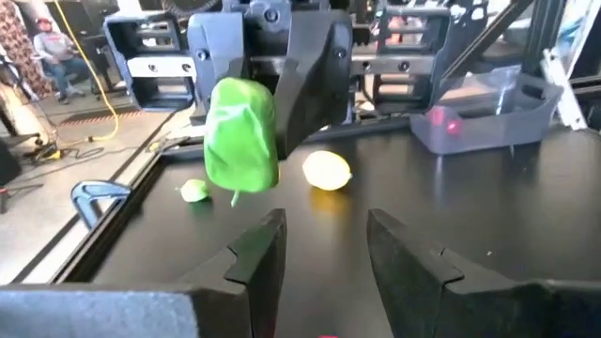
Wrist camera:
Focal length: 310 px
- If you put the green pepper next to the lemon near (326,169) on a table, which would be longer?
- the lemon
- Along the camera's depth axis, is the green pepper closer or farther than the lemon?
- closer
